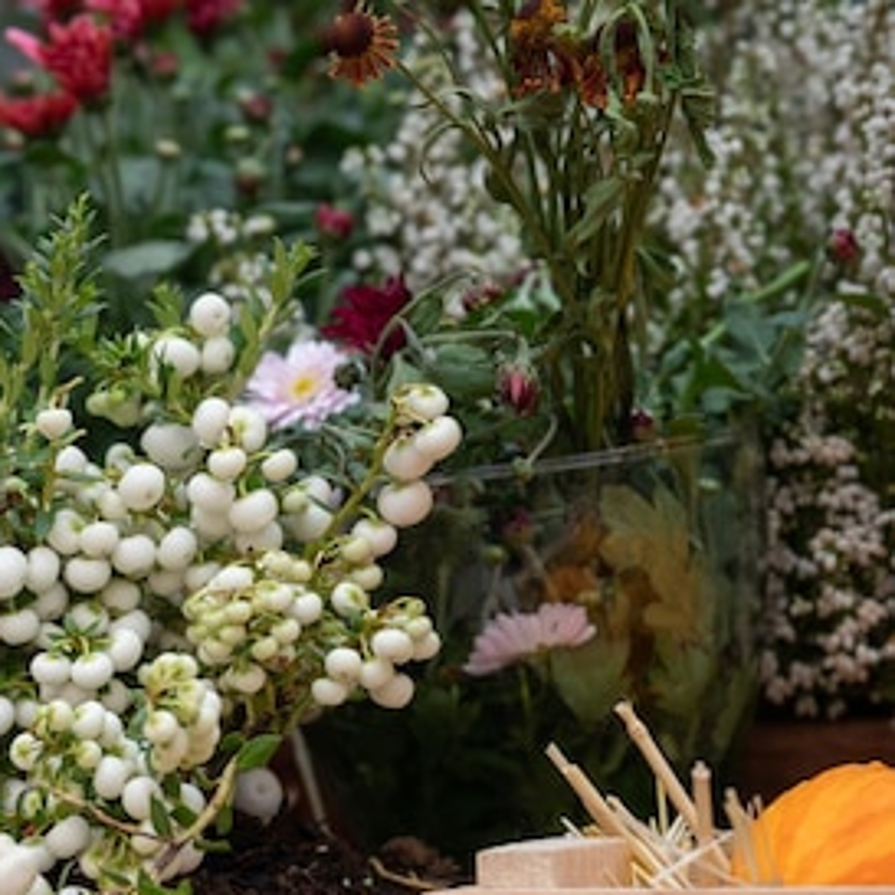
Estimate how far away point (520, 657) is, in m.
1.607
